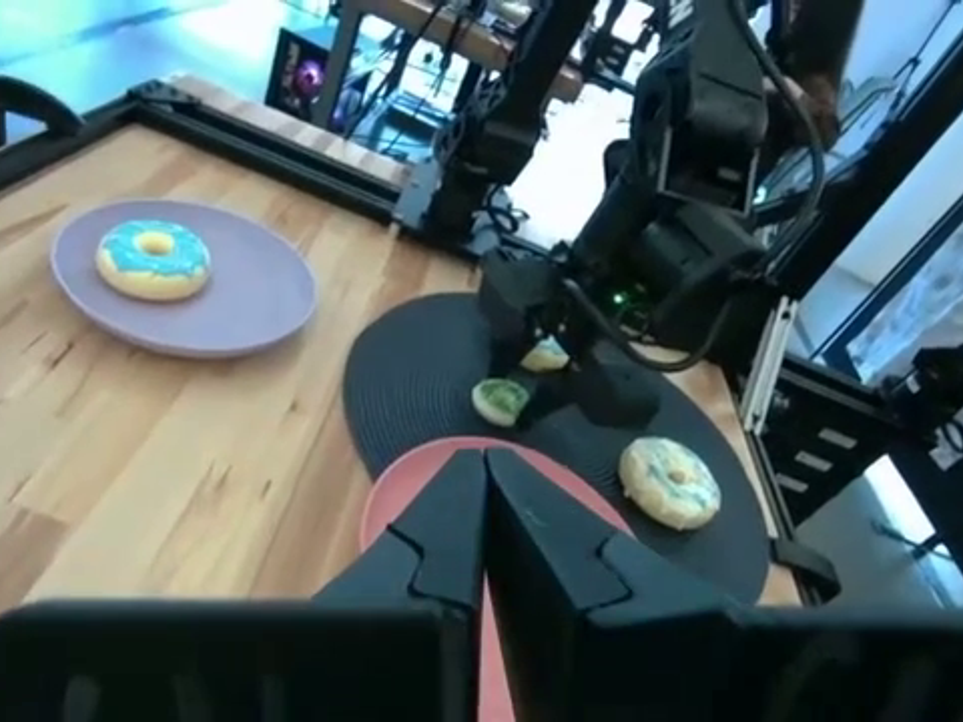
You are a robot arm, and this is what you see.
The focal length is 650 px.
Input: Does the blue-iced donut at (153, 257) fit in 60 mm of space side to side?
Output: nope
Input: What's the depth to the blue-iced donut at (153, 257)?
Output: Along the camera's viewing axis, the blue-iced donut at (153, 257) is 49 cm out.
